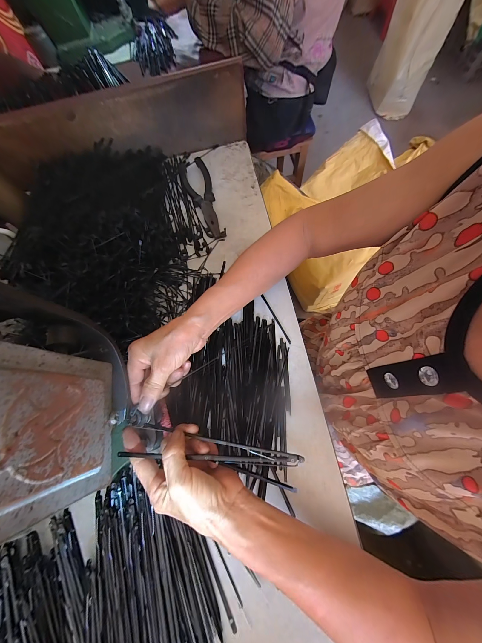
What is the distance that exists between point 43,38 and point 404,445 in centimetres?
113.9

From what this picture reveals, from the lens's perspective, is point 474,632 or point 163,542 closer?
point 474,632

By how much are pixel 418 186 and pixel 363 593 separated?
0.34 meters

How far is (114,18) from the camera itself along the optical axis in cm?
62.8

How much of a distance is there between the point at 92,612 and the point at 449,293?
475 millimetres

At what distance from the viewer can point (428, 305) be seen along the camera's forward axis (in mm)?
181

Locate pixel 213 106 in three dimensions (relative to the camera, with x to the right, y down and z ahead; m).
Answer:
(-0.049, -0.390, 0.414)

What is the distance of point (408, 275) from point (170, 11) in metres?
0.94

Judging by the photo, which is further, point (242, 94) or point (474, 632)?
point (242, 94)

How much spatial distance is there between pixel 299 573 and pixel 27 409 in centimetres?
24.2

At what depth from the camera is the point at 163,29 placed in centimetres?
62.1

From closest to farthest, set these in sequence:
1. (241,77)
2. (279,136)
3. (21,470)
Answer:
1. (21,470)
2. (241,77)
3. (279,136)

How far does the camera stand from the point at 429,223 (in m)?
0.18

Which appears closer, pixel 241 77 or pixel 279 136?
pixel 241 77

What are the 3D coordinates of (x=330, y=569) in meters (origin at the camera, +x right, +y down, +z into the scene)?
(0.078, 0.214, 0.197)

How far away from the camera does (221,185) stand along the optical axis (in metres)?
0.44

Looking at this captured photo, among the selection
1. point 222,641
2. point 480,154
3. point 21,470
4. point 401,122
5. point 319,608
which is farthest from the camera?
point 401,122

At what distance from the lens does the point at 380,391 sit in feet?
0.75

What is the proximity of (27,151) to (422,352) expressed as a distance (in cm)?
68.0

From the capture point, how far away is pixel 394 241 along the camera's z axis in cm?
21.9

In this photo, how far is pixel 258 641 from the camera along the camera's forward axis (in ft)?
0.79

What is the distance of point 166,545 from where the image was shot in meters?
0.26

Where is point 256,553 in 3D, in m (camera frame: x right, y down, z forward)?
(0.013, 0.196, 0.193)
